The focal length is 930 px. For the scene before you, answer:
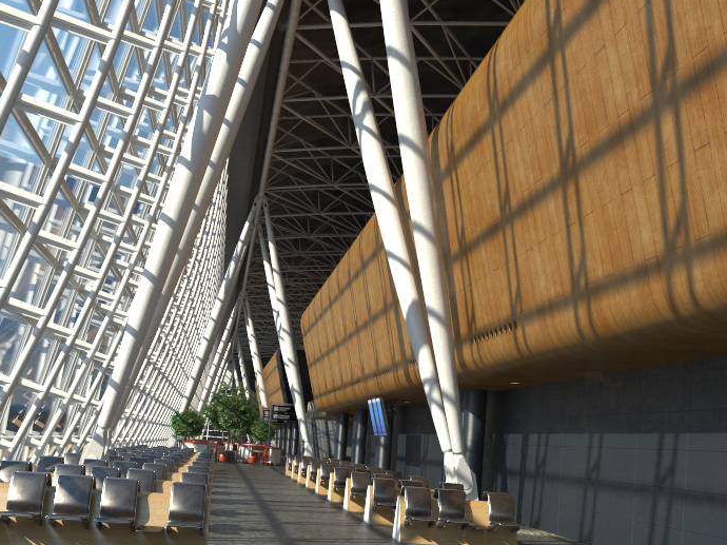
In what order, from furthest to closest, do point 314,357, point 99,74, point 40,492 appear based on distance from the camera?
point 314,357
point 99,74
point 40,492

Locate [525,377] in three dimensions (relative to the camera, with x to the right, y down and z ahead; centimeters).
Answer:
(321, 211, 1859)

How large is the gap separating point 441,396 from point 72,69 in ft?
34.8

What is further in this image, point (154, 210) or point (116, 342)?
point (116, 342)

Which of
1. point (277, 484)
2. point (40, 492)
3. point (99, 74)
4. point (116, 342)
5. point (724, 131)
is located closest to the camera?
point (724, 131)

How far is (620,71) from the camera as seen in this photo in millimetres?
11236

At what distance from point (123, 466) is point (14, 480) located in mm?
6038

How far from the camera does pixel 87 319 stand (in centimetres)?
2163

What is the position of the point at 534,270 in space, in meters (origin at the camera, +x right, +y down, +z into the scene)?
(2.63, -0.01, 14.66)

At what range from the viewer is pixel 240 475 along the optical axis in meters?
34.0

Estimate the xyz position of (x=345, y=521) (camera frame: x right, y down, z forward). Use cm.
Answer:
(-34, 473, 1733)

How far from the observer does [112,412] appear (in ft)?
59.6

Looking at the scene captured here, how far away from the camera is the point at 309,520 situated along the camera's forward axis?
55.7ft

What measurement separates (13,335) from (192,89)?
7303 millimetres

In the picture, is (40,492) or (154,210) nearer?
(40,492)

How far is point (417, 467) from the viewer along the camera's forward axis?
101 ft

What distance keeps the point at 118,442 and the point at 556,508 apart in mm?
20787

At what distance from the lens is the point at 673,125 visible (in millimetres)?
10225

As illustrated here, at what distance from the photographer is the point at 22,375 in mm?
16783

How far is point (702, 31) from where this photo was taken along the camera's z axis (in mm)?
9530

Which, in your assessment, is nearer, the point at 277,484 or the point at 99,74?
the point at 99,74

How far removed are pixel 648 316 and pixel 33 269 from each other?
9.70 meters

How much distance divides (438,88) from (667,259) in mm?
33678
